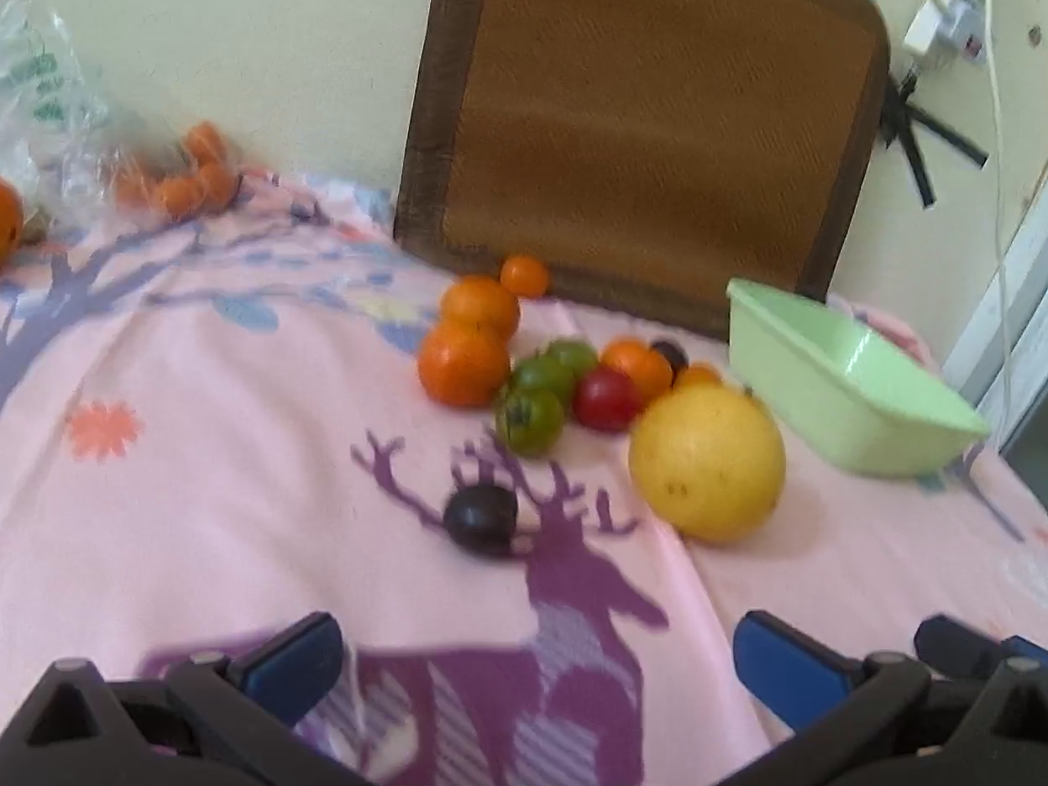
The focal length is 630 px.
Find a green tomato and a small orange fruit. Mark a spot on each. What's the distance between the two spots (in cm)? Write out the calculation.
Green tomato: at (528, 420), depth ≈ 23.7 cm
Small orange fruit: at (463, 363), depth ≈ 25.0 cm
Difference across the image ≈ 3.6 cm
Depth difference = 25.0 - 23.7 = 1.3 cm
Distance = sqrt(difference across the image^2 + depth difference^2) = sqrt(3.6^2 + 1.3^2) = 3.8 cm
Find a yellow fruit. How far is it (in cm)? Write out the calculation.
Position in the image: (705, 450)
Edges: (652, 404), (767, 518)
Size in pixels = sqrt((767 - 652)^2 + (518 - 404)^2) = 162 px
Real size ≈ 6.1 cm
Distance from the camera = focal length * real size / size in pixels = 630 * 6.1 / 162 = 23.7 cm
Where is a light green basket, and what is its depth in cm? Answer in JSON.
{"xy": [846, 390], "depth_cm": 31.1}
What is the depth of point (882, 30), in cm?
38.0
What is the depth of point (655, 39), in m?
0.386
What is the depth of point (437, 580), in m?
0.189
